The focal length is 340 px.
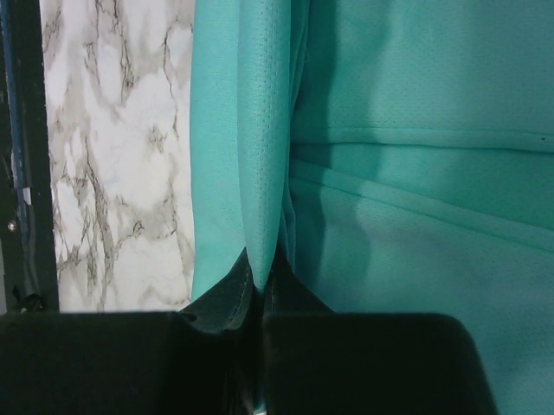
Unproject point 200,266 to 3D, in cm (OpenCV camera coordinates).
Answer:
(-4.2, 3.0, 17.9)

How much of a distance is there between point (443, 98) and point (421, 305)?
0.222 ft

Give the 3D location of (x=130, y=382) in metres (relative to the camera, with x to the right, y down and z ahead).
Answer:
(-0.014, 0.016, 0.031)

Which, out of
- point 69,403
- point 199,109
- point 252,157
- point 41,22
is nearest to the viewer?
point 69,403

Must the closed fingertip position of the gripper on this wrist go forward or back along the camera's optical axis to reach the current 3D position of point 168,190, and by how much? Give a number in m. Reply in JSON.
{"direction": "forward", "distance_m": 0.045}

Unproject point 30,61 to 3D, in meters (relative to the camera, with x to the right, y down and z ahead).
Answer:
(-0.200, -0.119, 0.270)

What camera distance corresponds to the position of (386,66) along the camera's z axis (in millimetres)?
112

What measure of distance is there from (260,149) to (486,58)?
7.1 cm

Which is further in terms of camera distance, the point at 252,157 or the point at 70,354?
the point at 252,157

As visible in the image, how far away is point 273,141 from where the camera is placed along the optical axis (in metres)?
0.11

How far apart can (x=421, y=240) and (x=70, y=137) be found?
25.4 centimetres

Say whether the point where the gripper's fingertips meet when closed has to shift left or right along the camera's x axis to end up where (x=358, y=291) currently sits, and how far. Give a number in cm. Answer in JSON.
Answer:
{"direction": "right", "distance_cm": 3.6}

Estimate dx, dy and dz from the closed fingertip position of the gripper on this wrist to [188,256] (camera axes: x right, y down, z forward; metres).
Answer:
(-0.046, 0.007, 0.044)

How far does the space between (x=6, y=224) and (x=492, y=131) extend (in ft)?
1.40

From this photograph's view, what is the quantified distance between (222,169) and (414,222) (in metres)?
0.08

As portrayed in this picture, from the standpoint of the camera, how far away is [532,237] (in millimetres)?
96

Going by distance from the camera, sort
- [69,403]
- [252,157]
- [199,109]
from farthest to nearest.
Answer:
[199,109] → [252,157] → [69,403]

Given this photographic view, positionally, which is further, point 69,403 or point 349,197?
point 349,197

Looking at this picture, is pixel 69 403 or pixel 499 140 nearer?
pixel 69 403

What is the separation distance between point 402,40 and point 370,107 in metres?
0.02

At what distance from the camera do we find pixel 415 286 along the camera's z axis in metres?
0.12

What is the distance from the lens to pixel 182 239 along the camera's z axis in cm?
19.4

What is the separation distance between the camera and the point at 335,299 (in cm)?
13.4

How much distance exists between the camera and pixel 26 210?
1.040ft

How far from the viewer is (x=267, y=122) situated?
0.11 metres

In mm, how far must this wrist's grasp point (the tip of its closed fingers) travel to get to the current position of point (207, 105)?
71

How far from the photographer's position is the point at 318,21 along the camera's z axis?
0.404 feet
